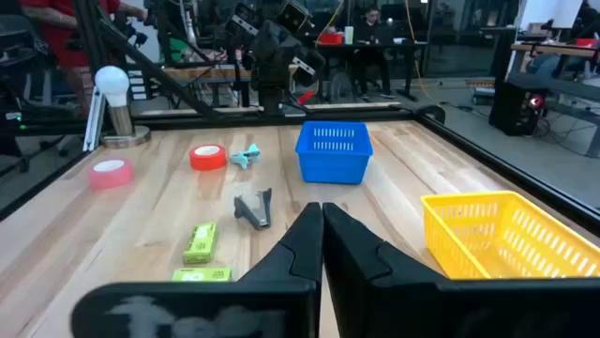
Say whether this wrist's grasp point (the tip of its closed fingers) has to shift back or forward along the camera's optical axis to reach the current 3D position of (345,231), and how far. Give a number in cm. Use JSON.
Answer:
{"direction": "back", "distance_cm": 2.4}

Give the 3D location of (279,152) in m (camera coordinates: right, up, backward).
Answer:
(-0.037, 0.031, -0.585)

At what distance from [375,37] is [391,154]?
11.538ft

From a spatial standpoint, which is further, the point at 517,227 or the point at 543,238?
the point at 517,227

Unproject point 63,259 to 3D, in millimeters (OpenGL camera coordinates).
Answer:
(-254, -98, -325)

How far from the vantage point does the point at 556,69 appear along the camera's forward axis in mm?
3035

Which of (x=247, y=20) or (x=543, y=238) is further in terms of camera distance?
(x=247, y=20)

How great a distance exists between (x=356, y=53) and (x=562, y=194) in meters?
3.656

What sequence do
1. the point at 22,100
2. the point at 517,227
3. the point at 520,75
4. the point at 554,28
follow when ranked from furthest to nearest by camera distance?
the point at 520,75, the point at 554,28, the point at 22,100, the point at 517,227

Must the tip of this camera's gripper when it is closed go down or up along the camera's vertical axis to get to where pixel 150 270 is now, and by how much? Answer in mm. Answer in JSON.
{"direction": "down", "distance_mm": 86}

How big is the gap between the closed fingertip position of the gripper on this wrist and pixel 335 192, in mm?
346

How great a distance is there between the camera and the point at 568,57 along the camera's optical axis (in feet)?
9.608

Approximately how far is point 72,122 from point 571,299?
34.94 inches

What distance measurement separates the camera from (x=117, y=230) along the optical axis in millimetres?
371

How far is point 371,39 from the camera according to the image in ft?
11.977

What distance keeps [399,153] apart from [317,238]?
540mm

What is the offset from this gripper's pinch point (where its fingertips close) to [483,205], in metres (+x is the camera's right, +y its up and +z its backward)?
(0.192, -0.021, -0.225)

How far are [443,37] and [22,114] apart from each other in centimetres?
456.5

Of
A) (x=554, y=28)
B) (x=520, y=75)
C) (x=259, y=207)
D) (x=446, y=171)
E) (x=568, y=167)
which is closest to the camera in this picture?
(x=259, y=207)

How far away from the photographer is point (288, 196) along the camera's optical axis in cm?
44.2

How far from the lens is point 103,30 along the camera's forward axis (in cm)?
61.0

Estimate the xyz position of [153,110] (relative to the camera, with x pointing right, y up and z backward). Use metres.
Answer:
(-0.379, 0.152, -0.791)

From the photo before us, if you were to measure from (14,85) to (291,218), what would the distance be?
779 millimetres

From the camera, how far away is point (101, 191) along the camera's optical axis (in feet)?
1.502

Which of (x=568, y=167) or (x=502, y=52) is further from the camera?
(x=502, y=52)

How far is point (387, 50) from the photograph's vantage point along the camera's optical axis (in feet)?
12.876

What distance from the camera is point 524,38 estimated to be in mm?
3246
